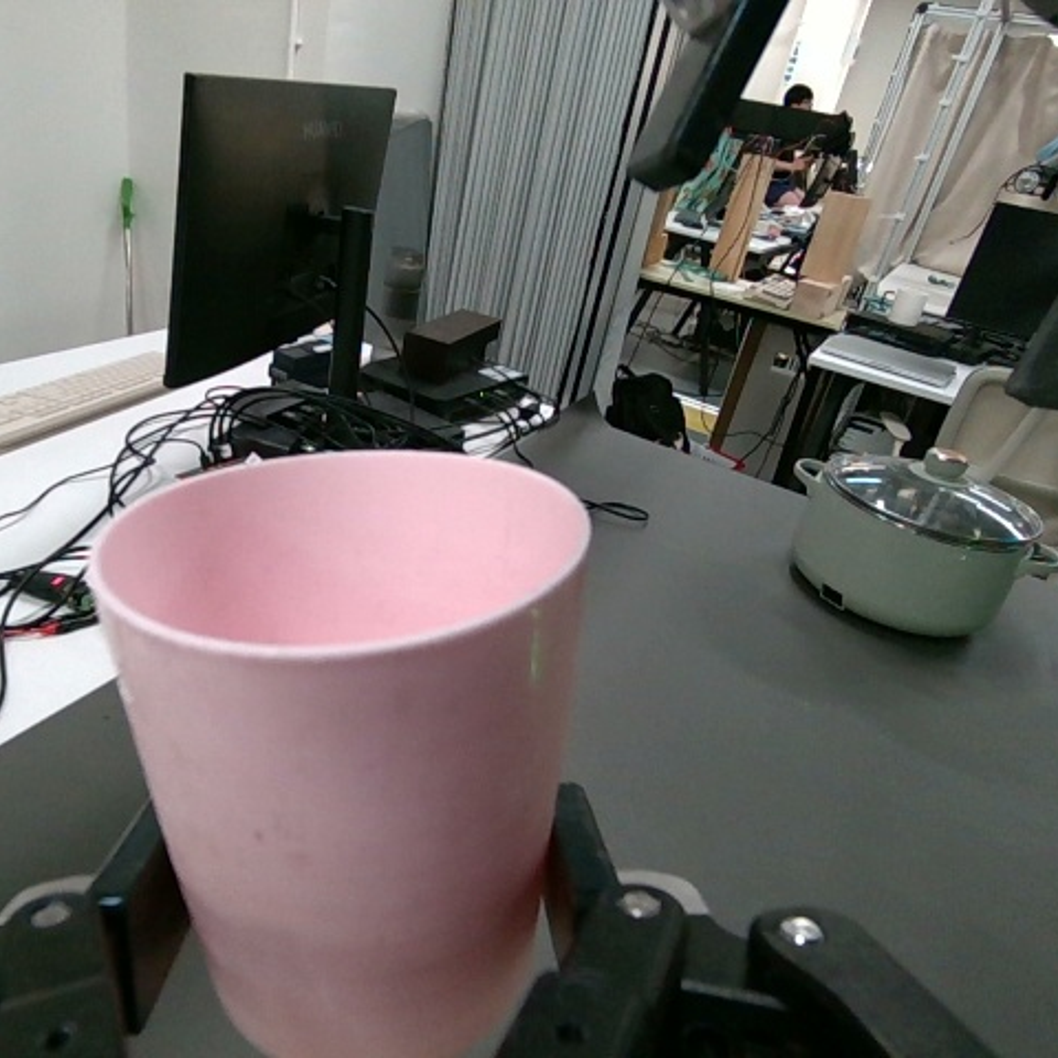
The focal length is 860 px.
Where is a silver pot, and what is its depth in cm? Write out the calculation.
Position in the image: (911, 545)
Opposite edges: (929, 452), (929, 633)
Span in pixels = 633 − 452 = 181 px
Real span ≈ 21.4 cm
Depth = focal length × real span / span in pixels = 860 × 21.4 / 181 = 101.7 cm
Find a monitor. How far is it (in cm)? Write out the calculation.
Position in the image: (278, 155)
Opposite edges: (271, 349), (289, 83)
Span in pixels = √((289 − 271)² + (349 − 83)²) = 267 px
Real span ≈ 30.4 cm
Depth = focal length × real span / span in pixels = 860 × 30.4 / 267 = 97.9 cm
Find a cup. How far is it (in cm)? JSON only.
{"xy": [391, 898], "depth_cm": 10.8}
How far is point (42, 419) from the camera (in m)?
1.126
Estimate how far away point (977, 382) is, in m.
1.863
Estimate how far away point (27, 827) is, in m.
0.586
